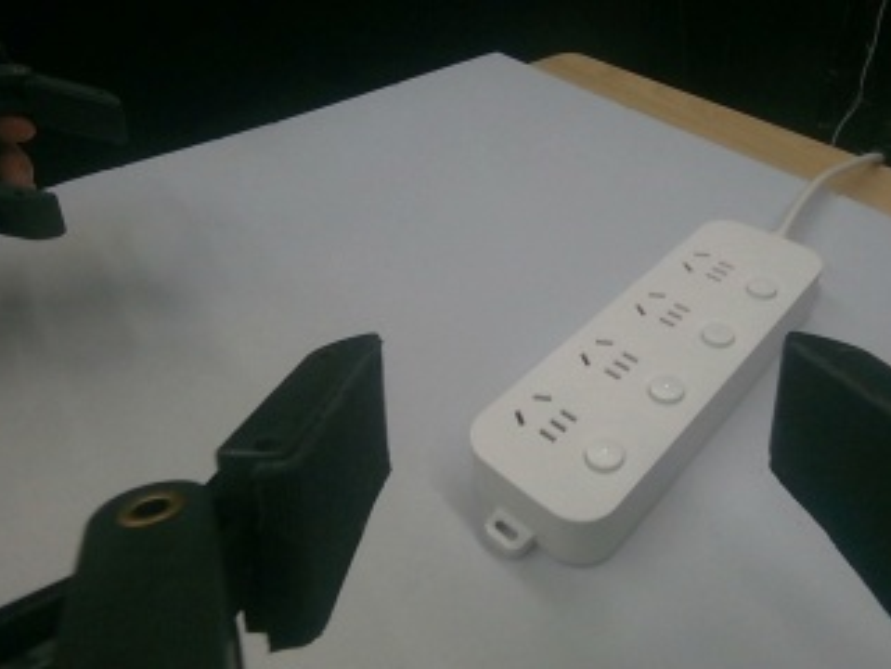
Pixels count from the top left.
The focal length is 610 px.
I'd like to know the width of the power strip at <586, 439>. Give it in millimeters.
Approximately 71 mm.
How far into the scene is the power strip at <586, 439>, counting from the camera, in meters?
Around 0.231 m.
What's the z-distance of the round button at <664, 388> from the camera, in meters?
Estimated at 0.246 m.
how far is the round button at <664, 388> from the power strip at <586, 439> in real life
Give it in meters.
The distance is about 0.041 m.
